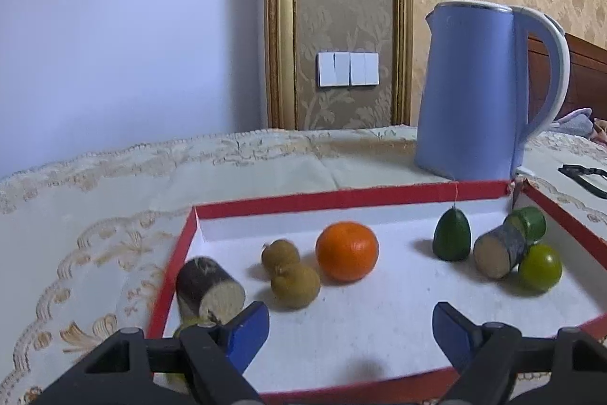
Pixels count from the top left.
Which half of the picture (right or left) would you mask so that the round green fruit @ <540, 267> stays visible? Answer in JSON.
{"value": "left"}
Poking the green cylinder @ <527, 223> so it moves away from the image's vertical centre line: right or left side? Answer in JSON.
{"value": "left"}
